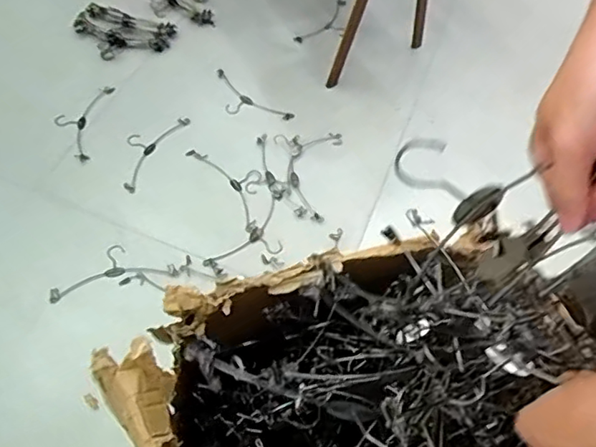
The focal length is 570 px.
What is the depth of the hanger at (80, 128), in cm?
152.0
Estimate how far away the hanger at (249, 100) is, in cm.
160.0
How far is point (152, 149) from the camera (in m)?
1.480
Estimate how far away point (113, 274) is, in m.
1.276
